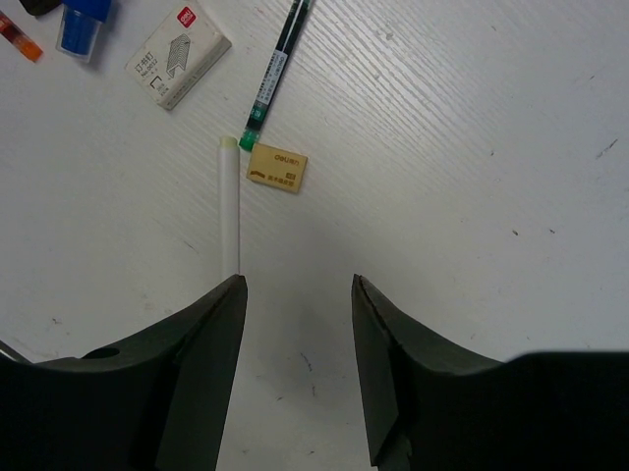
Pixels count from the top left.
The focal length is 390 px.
Input: Verify: TCP axis passes within 1.7 cm of the green pen at 285,38.
A. Yes B. No
Output: B
Input: Tell me whether the jaws would still fall short of the beige eraser at 273,167 once pushed 20 cm along their axis.
A. No B. Yes
Output: A
Input: Is the beige eraser at 273,167 leftwards compared to the claw?
A. No B. Yes
Output: B
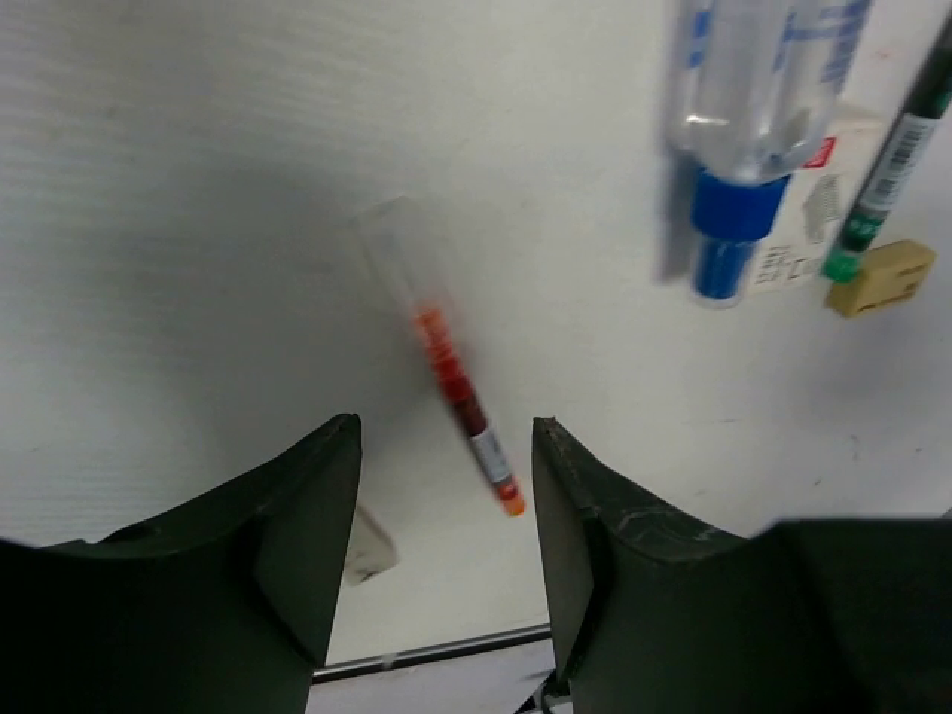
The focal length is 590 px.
Input: Tell me whether the jaws would still fall short of the green highlighter at 927,103 once pushed 5 cm along their axis.
A. Yes B. No
Output: A
Input: Is the green highlighter at 927,103 leftwards compared to the claw?
A. No B. Yes
Output: A
